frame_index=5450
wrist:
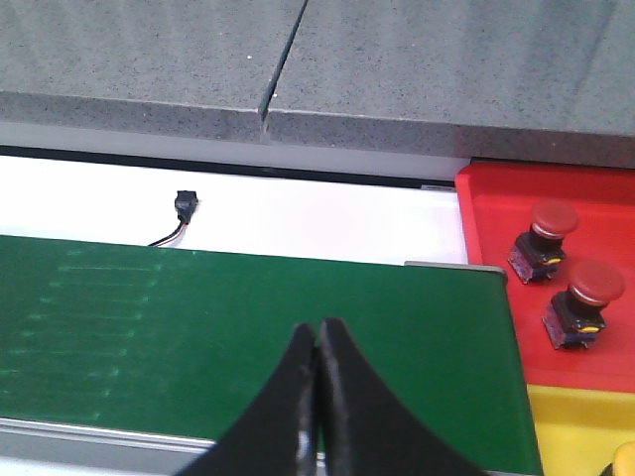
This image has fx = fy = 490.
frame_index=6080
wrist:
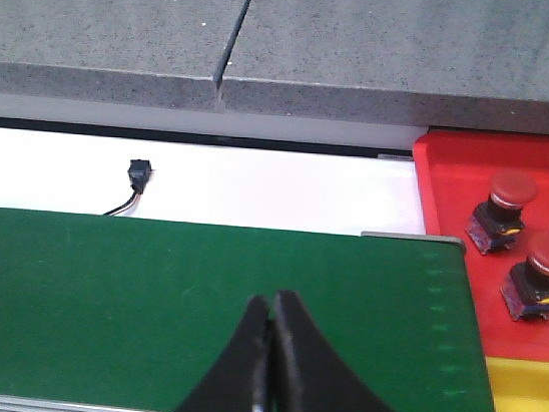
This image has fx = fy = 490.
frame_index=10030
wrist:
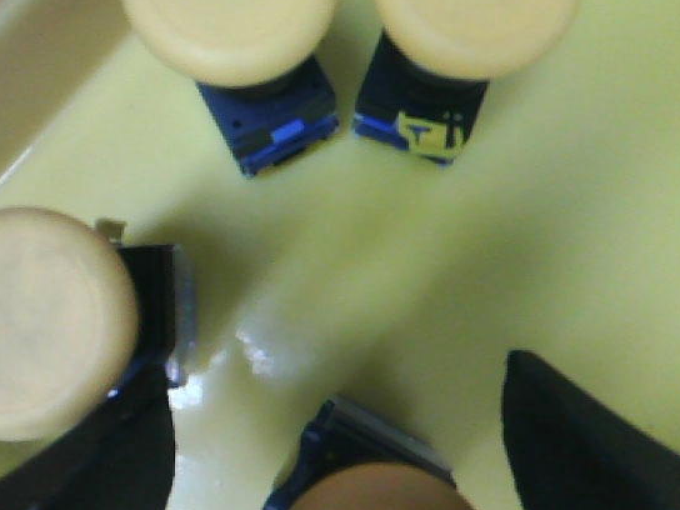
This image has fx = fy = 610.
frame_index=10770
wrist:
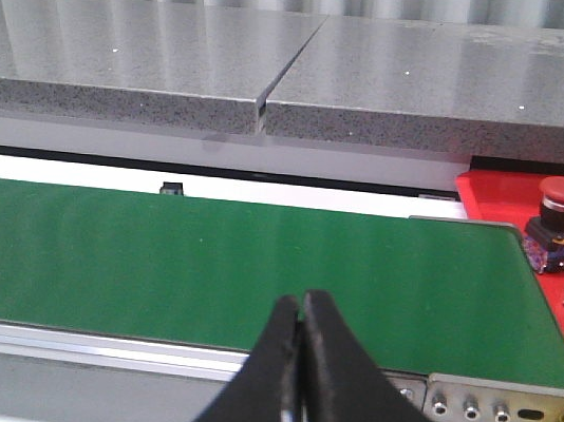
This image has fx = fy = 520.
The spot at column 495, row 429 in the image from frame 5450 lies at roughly two hundred ninety-eight millimetres from the camera.
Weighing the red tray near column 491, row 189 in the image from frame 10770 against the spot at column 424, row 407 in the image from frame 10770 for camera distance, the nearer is the spot at column 424, row 407 in the image from frame 10770.
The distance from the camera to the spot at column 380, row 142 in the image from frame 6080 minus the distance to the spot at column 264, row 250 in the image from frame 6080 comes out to one hundred seventy-two millimetres.
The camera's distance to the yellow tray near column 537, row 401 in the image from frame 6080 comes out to three hundred sixty-six millimetres.
